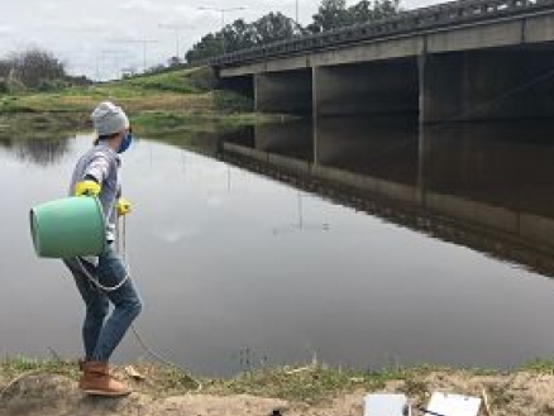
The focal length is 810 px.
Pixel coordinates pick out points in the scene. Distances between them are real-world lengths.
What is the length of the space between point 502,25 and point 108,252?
98.8ft

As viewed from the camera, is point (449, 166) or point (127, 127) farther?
point (449, 166)

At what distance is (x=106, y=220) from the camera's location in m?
5.42

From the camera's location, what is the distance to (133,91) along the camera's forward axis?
74.8 meters

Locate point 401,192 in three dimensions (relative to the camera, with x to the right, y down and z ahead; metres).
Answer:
(2.99, -0.37, 19.40)

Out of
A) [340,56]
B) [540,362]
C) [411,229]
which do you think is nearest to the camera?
[540,362]

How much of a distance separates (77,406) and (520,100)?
3926 cm

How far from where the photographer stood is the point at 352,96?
5325 cm

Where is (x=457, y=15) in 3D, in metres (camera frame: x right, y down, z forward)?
(8.09, -8.63, 36.12)

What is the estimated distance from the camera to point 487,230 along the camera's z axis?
47.5 feet

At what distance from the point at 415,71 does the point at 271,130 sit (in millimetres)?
13389

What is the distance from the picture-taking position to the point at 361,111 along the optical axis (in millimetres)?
53928

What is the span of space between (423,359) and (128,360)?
2916mm

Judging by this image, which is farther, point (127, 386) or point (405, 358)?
point (405, 358)

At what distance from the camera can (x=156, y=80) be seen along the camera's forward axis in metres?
78.7

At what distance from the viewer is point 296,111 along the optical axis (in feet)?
200

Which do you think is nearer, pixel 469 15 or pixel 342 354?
pixel 342 354

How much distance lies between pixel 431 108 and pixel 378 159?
1489cm

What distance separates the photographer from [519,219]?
15199 millimetres

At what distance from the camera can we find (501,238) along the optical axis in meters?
13.8

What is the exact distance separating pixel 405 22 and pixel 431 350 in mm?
34577

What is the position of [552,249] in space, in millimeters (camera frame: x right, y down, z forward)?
(4328, 656, 12729)

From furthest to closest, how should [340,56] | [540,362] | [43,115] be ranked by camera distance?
[43,115] > [340,56] > [540,362]
